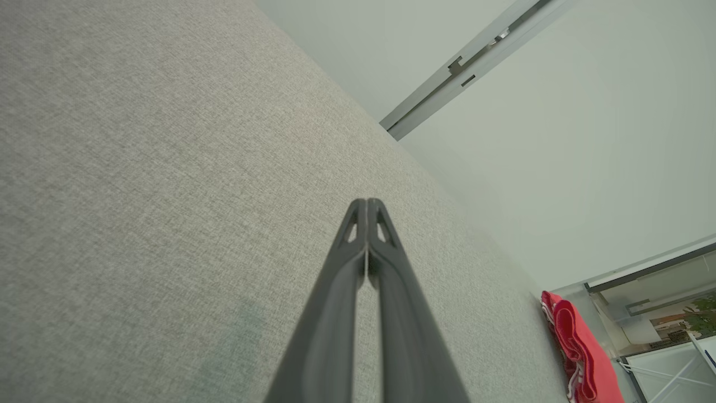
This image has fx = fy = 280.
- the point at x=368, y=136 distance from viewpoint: 34.9cm
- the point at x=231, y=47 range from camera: 25.0cm
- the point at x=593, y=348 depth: 39.9cm
